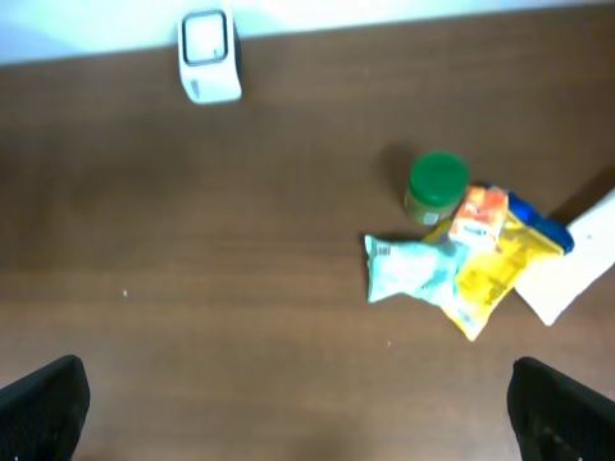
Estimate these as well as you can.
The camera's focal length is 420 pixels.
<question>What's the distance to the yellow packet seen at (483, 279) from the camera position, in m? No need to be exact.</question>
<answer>Close to 0.49 metres.</answer>
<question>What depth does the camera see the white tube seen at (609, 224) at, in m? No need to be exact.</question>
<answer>Looks like 0.49 metres.</answer>
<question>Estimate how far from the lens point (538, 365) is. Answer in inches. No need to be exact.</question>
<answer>I'd say 3 inches.</answer>
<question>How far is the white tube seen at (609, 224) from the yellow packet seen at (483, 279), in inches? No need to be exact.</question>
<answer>Roughly 6 inches.</answer>
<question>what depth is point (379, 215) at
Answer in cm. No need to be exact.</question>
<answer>Roughly 57 centimetres.</answer>
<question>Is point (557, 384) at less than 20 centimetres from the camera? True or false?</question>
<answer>true</answer>
